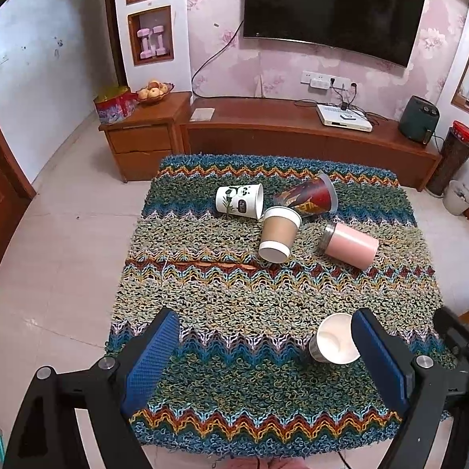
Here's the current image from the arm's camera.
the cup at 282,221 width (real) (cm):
5.8
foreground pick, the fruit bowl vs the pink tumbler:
pink tumbler
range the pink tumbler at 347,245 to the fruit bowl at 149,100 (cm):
139.4
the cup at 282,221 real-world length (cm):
10.1
